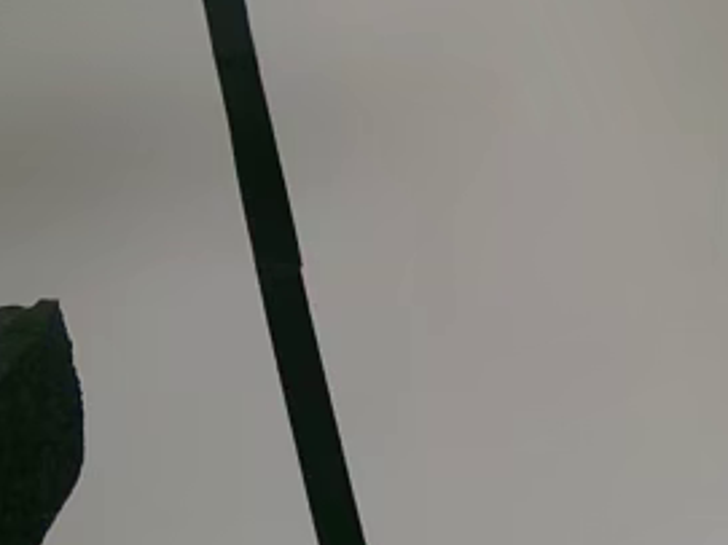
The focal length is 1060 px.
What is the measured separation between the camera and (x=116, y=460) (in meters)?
0.434

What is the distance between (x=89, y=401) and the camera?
0.442m

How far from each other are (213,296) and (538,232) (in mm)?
148

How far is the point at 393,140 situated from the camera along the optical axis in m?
0.492

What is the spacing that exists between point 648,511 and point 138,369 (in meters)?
0.222

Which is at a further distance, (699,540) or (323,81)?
(323,81)

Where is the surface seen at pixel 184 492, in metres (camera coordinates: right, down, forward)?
(-0.070, 0.087, 0.432)

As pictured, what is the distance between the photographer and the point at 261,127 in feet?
1.606

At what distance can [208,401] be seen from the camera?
1.460ft

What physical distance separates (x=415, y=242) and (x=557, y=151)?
8.5 centimetres

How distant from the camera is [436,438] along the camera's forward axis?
0.446m

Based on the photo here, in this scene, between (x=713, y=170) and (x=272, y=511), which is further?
(x=713, y=170)

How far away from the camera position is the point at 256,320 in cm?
45.8

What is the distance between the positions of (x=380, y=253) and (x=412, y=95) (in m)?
0.082

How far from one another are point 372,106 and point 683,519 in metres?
0.234

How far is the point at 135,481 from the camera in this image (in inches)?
17.01

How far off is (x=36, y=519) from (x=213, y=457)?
33.3 centimetres

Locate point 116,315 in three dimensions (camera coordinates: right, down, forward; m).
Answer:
(-0.100, 0.018, 0.455)

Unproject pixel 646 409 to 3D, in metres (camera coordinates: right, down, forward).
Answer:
(0.125, 0.061, 0.458)

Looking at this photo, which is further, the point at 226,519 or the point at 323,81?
the point at 323,81

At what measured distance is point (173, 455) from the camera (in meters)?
0.437
